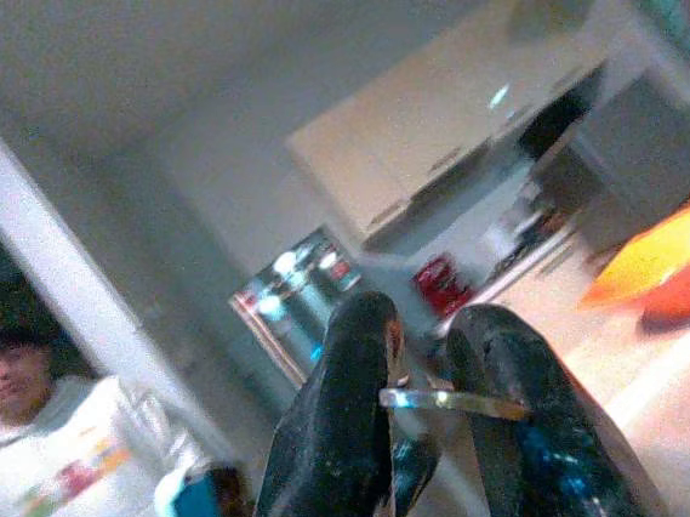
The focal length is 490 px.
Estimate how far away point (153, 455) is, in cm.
131.0
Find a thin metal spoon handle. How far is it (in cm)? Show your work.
Pixel: (392, 397)
Edges: (380, 395), (529, 410)
Size in pixels = √((529 − 380)² + (410 − 395)²) = 150 px
Real size ≈ 2.0 cm
Distance = focal length × real size ÷ size in pixels = 490 × 2.0 ÷ 150 = 6.5 cm
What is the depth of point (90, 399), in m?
1.314
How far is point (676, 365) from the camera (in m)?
0.355
